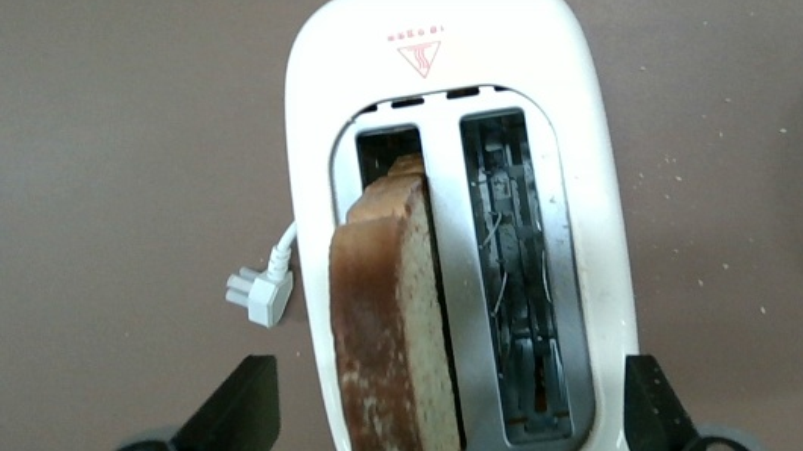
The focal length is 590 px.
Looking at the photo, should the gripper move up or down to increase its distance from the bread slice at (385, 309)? down
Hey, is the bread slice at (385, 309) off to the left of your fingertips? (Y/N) Y
